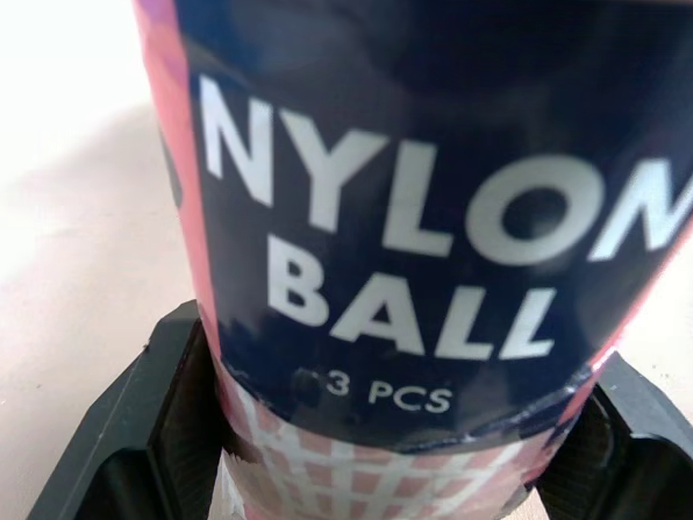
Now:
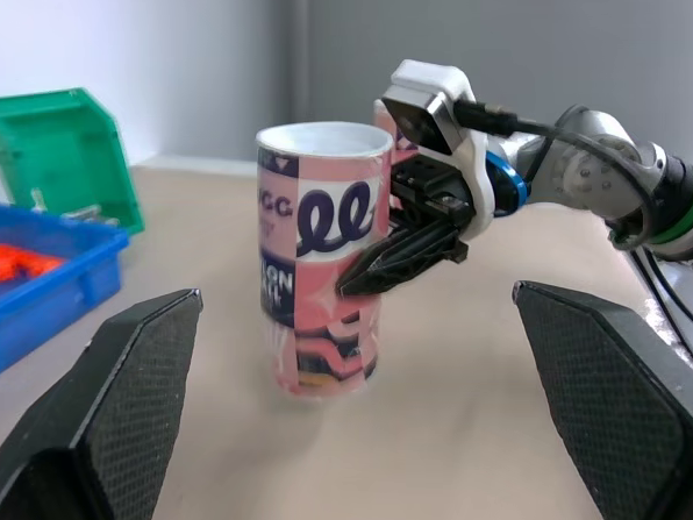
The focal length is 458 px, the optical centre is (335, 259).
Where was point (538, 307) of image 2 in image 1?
on the gripper
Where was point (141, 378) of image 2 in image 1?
on the gripper
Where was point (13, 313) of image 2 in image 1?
out of view
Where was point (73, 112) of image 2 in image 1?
out of view
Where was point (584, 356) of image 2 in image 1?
on the gripper
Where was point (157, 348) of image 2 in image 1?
on the gripper
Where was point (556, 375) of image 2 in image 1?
on the gripper
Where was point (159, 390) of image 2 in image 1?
on the gripper
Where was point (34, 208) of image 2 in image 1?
out of view
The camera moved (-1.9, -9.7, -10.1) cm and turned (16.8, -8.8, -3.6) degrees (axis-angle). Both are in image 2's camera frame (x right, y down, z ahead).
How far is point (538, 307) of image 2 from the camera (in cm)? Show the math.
Same point in image 1: it moves with the camera, so can't triangulate
Depth by eye ≈ 9.6 cm
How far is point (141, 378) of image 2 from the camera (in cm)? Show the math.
Same point in image 1: it moves with the camera, so can't triangulate
Depth by eye ≈ 7.1 cm
